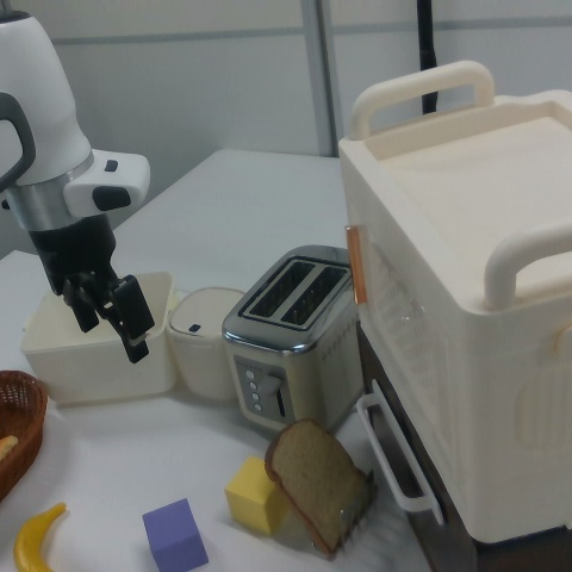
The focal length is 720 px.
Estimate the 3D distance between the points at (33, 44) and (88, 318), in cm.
31.8
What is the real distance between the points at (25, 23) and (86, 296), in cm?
25.6
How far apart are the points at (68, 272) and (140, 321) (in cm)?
8.4
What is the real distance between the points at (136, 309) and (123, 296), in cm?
2.1
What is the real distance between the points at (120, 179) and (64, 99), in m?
0.08
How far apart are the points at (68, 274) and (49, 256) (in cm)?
2.4
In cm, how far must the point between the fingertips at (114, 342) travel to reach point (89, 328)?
4.3
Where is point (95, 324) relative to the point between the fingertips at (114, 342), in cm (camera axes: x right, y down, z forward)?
-2.5, -1.7, 3.1
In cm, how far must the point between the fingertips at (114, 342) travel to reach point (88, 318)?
4.6
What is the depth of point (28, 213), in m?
0.64
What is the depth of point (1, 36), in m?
0.55
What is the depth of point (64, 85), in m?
0.61
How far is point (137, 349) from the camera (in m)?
0.72
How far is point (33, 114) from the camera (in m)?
0.58
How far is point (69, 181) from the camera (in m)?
0.62
